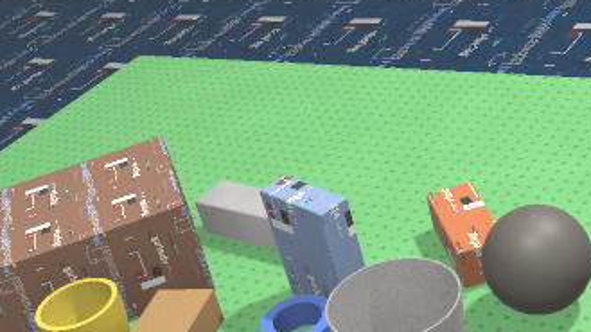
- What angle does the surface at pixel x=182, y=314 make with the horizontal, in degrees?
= 1
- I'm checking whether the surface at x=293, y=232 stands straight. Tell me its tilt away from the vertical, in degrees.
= 0
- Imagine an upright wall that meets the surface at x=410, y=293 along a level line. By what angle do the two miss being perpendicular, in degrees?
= 83
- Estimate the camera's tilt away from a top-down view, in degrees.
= 62
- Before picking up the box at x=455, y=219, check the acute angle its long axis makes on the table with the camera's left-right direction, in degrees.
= 82
